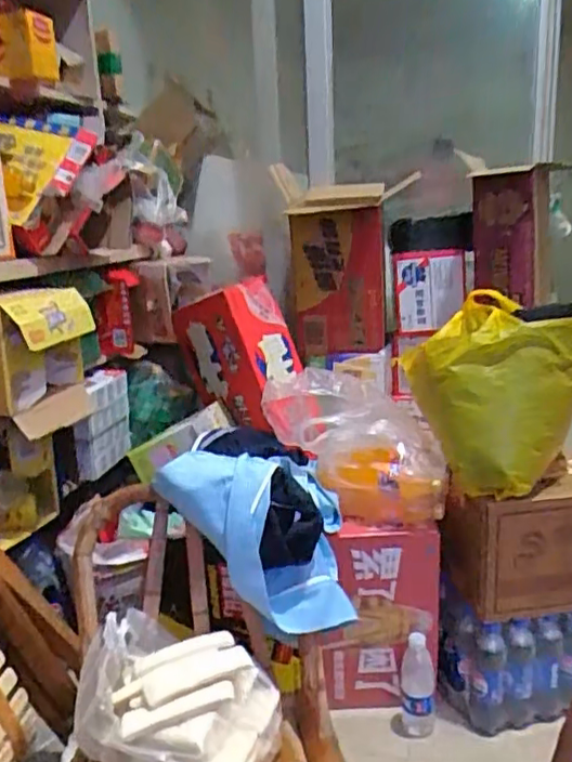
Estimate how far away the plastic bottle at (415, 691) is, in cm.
127.5
